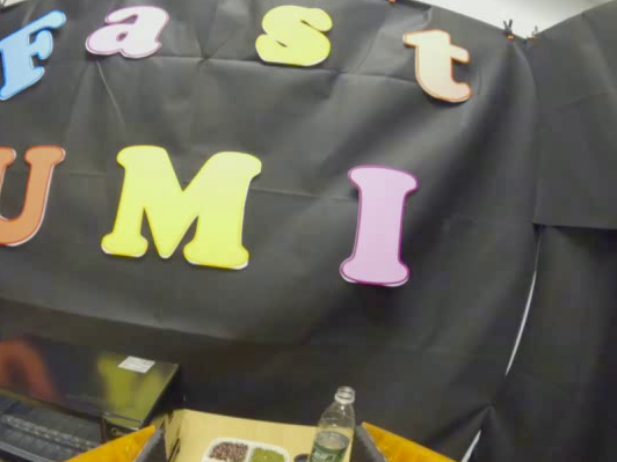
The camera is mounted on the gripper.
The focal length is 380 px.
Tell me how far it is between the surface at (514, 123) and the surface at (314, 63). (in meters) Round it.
0.56 m
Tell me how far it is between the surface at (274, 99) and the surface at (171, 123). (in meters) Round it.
0.25 m
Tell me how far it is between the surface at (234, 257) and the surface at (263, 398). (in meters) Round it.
0.38 m
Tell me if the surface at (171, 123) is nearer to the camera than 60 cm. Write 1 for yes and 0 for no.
0
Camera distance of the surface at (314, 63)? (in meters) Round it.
0.84 m
